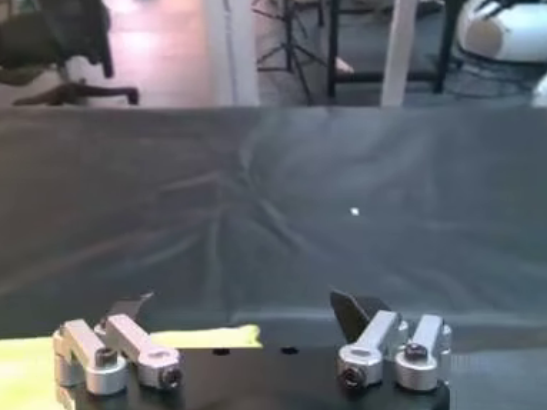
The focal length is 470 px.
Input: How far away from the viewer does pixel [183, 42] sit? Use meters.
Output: 2.960
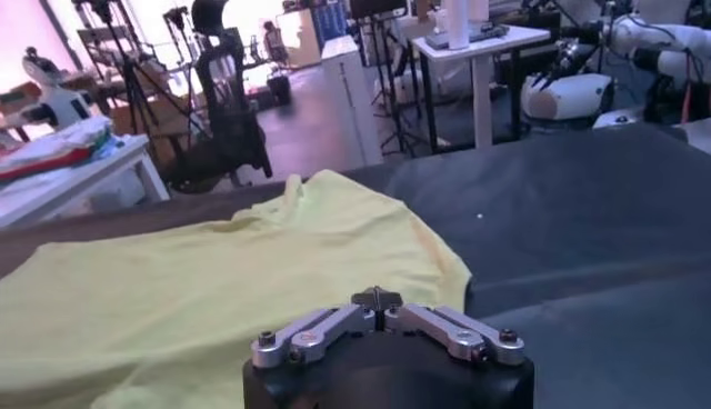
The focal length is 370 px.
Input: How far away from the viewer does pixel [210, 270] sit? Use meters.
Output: 0.401
